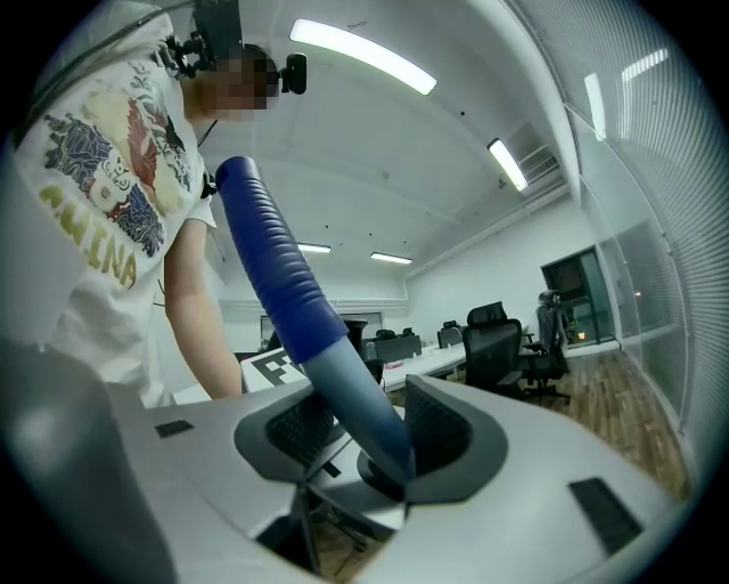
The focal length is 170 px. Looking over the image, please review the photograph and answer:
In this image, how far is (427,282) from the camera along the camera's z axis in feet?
16.501

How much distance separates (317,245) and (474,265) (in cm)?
364.9

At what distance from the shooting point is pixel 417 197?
313.9cm

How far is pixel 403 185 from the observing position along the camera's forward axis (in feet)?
9.260

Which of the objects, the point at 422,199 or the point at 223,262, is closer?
the point at 422,199

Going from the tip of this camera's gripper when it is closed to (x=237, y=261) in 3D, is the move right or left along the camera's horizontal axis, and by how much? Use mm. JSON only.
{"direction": "left", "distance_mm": 3412}

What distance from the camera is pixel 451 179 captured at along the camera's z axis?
270.2cm

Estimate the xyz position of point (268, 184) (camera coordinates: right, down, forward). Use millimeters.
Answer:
(-1653, -1820, 2321)

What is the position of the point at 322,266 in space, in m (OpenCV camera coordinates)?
(-1.237, -0.767, 4.542)

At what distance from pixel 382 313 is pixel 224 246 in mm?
4834

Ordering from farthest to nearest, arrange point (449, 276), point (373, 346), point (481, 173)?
point (449, 276), point (481, 173), point (373, 346)

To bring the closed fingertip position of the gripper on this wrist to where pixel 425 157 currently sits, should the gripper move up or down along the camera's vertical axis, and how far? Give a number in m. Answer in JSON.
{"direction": "up", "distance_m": 2.268}

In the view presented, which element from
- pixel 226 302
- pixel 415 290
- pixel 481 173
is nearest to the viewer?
pixel 481 173

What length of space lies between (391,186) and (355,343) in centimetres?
312.0

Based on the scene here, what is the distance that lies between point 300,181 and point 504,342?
338.3 cm

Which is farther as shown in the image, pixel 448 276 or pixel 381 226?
pixel 448 276

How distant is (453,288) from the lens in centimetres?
427.6

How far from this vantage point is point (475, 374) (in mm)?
1230

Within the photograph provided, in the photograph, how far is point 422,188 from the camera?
2.916 m

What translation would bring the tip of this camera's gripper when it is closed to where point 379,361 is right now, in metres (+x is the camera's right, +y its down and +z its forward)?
(0.052, 0.213, 0.561)

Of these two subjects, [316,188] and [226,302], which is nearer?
[316,188]

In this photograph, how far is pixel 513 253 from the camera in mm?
3017

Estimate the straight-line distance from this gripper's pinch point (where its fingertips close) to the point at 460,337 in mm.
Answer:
2774

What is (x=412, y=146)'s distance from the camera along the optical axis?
2103 mm

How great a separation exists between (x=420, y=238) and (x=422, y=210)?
3.777 ft

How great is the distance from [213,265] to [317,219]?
251.2 cm

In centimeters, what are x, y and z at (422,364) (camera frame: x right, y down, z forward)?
(49.1, 64.1, 148.9)
